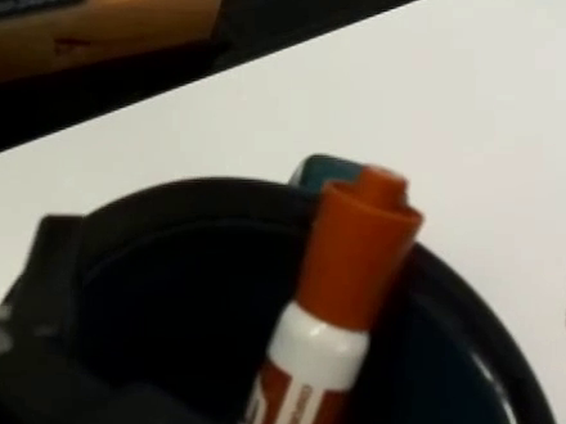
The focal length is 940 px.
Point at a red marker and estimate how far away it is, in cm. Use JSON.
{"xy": [364, 229], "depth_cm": 16.6}
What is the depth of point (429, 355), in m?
0.178
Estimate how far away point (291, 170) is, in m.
0.300
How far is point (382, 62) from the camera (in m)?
0.335
